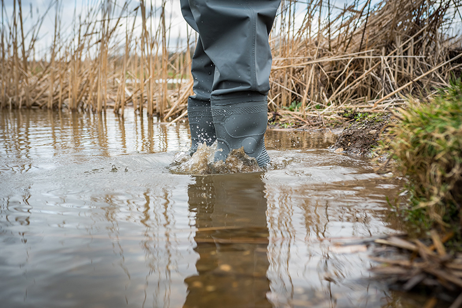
Q: Need depth of the water splash from the camera.
Options: 0.8 meters | 1.4 meters
A: 1.4 meters
